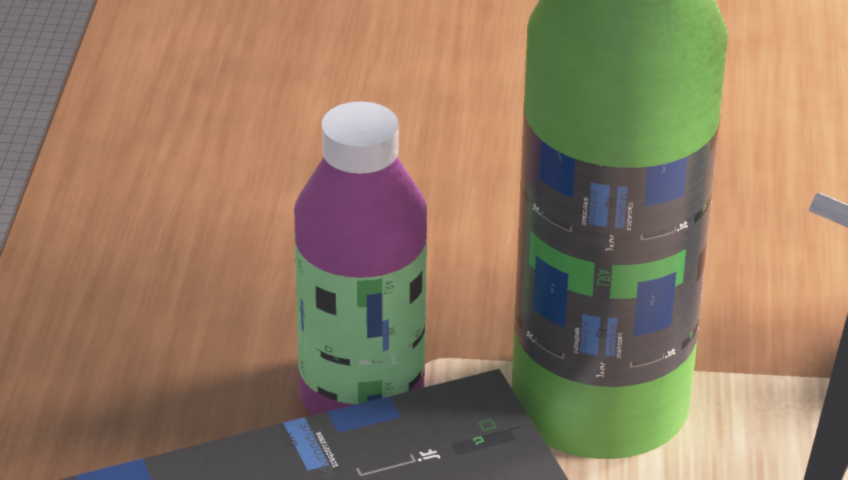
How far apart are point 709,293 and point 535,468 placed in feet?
0.538

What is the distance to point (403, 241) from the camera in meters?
0.989

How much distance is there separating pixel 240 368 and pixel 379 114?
152 mm

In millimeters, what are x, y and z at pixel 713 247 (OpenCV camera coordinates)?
(132, 3, 1144)

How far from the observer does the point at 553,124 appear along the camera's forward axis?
3.089ft

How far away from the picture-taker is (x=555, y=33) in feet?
3.037

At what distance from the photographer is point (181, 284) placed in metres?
1.119

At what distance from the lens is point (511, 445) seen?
3.294ft

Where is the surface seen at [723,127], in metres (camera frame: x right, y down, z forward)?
(0.146, -0.055, 1.218)

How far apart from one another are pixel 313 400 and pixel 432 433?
6.2cm

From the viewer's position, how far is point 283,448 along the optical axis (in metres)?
1.001

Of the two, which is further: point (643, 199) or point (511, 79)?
point (511, 79)

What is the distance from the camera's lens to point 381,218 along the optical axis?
983 mm

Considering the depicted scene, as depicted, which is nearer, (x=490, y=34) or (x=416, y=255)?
(x=416, y=255)

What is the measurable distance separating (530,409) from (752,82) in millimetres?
285

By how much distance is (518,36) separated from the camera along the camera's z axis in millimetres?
1278

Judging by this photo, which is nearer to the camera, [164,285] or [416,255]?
[416,255]
